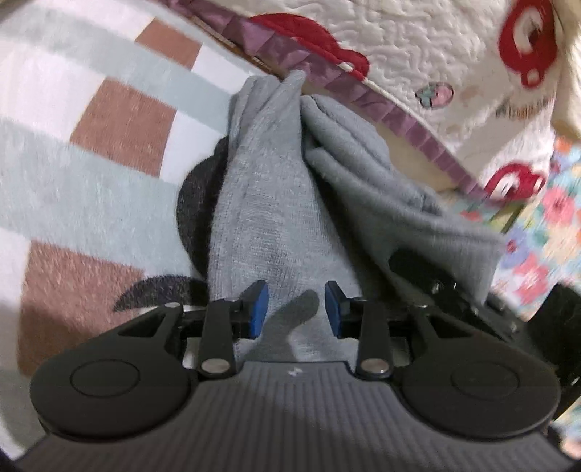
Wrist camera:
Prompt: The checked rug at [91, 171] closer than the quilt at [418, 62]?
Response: Yep

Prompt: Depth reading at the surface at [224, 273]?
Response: 0.142 metres

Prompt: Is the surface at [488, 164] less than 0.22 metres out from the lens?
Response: Nope

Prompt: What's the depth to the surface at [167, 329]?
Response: 0.075 metres

